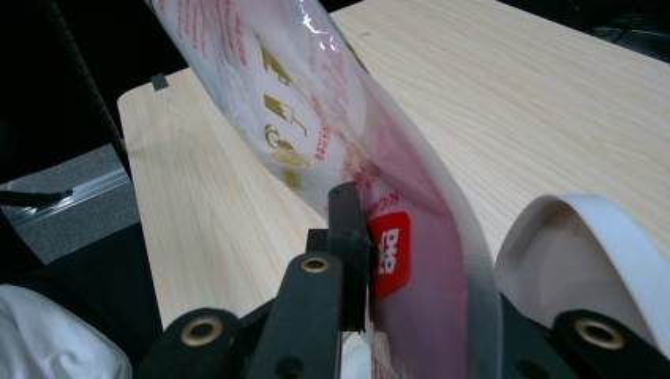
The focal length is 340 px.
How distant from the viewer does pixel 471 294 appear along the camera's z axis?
6.2 centimetres

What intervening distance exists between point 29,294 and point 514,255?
1.403ft

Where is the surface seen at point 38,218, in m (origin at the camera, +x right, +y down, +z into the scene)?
(-1.065, 0.102, 1.227)

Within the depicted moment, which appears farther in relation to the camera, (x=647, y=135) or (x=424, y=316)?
(x=647, y=135)

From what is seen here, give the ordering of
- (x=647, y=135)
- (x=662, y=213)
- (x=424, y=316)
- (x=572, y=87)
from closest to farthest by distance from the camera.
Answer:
(x=424, y=316), (x=662, y=213), (x=647, y=135), (x=572, y=87)

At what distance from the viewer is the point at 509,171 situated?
1.074ft

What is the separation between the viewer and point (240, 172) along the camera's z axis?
0.371 meters

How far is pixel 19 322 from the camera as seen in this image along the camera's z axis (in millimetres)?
304

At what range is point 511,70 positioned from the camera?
16.81 inches

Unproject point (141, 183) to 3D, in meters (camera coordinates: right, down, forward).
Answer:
(-0.215, -0.007, 0.382)

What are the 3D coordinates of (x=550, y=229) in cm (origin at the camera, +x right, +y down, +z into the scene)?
(7.2, 1.3, 11.3)

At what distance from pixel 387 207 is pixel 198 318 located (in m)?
0.053

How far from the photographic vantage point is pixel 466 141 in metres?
0.359

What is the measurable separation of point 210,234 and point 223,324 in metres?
0.281

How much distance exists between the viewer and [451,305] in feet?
0.214

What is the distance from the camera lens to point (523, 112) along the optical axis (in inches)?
14.78

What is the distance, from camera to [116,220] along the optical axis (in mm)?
1180

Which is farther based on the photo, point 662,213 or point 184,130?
point 184,130

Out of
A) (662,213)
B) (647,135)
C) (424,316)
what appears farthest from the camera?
(647,135)

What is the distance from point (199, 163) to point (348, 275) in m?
0.346

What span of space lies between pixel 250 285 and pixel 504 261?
0.686 feet

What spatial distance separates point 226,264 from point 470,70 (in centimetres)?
37.3

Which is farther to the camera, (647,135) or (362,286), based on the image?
(647,135)
